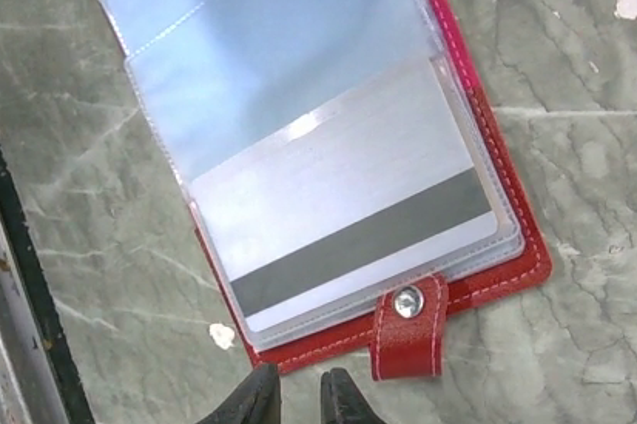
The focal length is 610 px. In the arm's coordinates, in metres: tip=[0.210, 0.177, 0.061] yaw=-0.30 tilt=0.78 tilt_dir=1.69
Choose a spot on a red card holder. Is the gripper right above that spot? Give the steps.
Red card holder: pixel (406, 343)
Going straight down, the gripper lands at: (368, 331)
Error right in the image ≈ 0.016 m
Error up in the image ≈ 0.001 m
Image right, in the arm's axes = (cos(yaw), sin(yaw)) = (cos(-0.30), sin(-0.30)) = (0.955, -0.296)
Image up, in the arm's axes = (-sin(yaw), cos(yaw)) = (0.296, 0.955)
Move = error right * image right + error up * image up = 0.016 * (0.955, -0.296) + 0.001 * (0.296, 0.955) = (0.016, -0.004) m
New position = tip + move = (0.210, 0.177) + (0.016, -0.004) = (0.226, 0.173) m
Distance to move = sqrt(0.016^2 + (-0.004)^2) = 0.016 m
Lined up (within 0.02 m)? 0.016 < 0.02, so yes
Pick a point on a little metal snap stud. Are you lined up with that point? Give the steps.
Little metal snap stud: pixel (409, 301)
Going straight down, the gripper lands at: (368, 331)
Error right in the image ≈ 0.016 m
Error up in the image ≈ 0.012 m
Image right, in the arm's axes = (cos(yaw), sin(yaw)) = (cos(-0.30), sin(-0.30)) = (0.955, -0.296)
Image up, in the arm's axes = (-sin(yaw), cos(yaw)) = (0.296, 0.955)
Move = error right * image right + error up * image up = 0.016 * (0.955, -0.296) + 0.012 * (0.296, 0.955) = (0.019, 0.007) m
New position = tip + move = (0.210, 0.177) + (0.019, 0.007) = (0.229, 0.184) m
Distance to move = sqrt(0.019^2 + 0.007^2) = 0.02025 m
Lined up (within 0.02 m)? 0.02025 >= 0.02, so no
